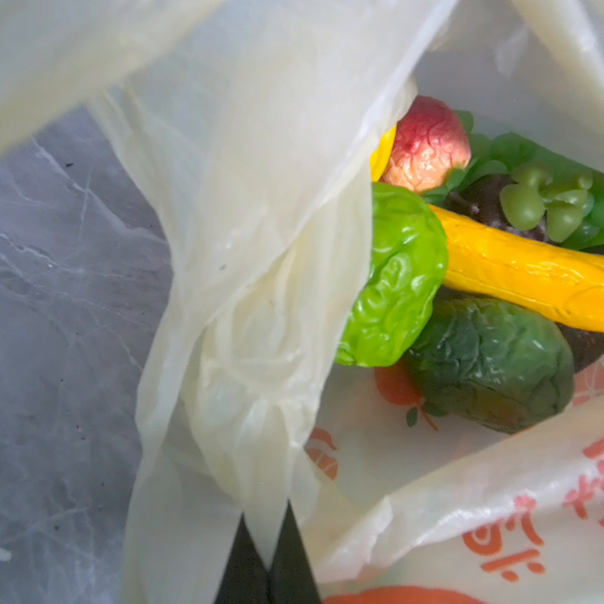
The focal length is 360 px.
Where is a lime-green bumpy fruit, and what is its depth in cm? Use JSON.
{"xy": [391, 310], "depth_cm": 11.9}
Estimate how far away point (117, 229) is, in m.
0.17
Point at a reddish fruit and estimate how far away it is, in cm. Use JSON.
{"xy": [430, 151], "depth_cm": 15.9}
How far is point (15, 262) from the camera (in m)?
0.15
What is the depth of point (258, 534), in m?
0.07
